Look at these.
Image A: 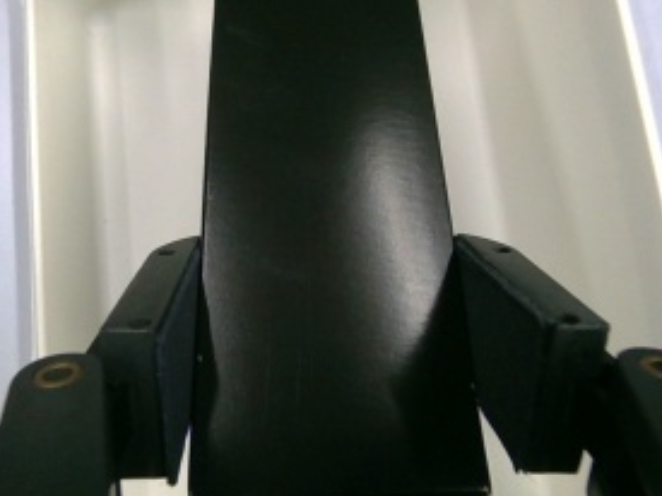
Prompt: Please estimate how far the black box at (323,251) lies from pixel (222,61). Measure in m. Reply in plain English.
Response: Approximately 0.050 metres.

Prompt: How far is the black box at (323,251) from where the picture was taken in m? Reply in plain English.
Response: Around 0.095 metres.

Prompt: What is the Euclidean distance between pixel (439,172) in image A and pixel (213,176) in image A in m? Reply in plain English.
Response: Straight line: 0.044 metres.

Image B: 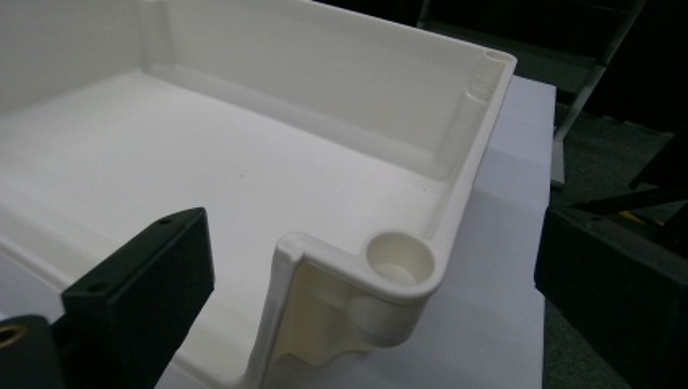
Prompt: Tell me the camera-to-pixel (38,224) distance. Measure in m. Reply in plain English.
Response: The depth is 0.171 metres.

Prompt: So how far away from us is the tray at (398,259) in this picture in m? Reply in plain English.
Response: Maybe 0.088 metres.

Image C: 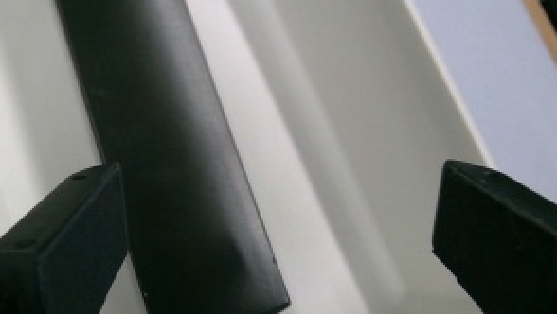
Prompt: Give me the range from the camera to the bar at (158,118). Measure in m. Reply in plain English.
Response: Depth: 0.147 metres.

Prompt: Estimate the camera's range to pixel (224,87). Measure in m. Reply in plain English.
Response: The depth is 0.225 metres.

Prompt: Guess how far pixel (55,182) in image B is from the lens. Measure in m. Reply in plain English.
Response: Roughly 0.194 metres.

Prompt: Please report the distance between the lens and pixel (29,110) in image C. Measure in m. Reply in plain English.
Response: Approximately 0.180 metres.

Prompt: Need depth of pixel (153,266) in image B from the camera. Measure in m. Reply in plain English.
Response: Looks like 0.065 metres.

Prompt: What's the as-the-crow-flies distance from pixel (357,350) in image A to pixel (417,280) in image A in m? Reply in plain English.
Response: My estimate is 0.017 metres.

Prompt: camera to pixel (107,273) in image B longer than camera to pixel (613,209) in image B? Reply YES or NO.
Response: NO

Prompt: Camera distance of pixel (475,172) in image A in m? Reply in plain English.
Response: 0.254 metres.

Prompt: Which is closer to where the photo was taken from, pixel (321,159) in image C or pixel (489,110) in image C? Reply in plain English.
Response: The nearer one is pixel (321,159) in image C.

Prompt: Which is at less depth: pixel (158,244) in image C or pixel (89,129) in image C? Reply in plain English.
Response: Pixel (158,244) in image C, I think.

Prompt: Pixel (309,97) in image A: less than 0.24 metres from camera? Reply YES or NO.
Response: YES

